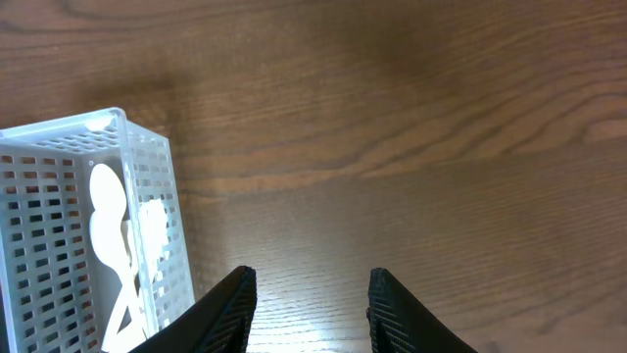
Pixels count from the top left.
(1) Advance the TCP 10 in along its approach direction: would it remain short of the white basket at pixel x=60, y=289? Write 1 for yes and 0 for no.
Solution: 0
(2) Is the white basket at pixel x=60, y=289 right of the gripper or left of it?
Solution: Left
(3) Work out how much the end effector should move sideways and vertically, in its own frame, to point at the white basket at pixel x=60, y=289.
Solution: Left: 9.4 in, down: 5.9 in
